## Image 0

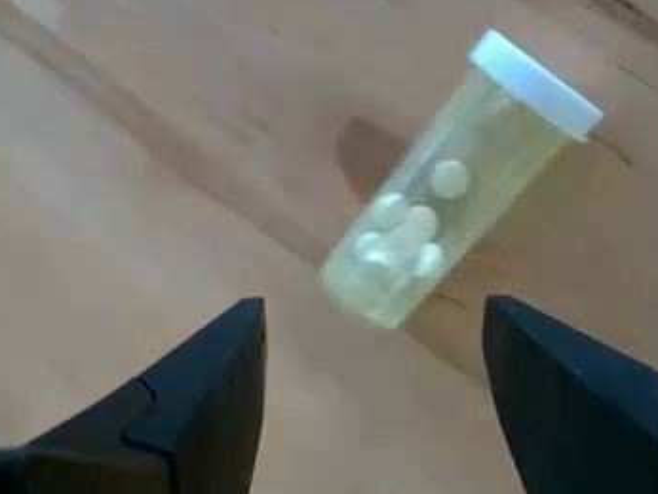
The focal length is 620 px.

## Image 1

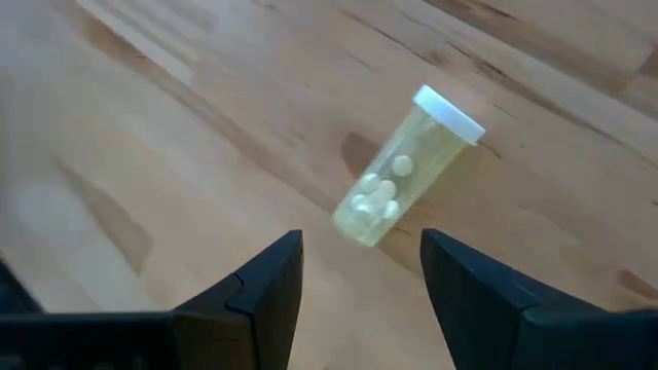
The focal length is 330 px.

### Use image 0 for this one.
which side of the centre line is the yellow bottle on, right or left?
Right.

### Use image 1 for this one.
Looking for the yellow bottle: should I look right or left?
Right.

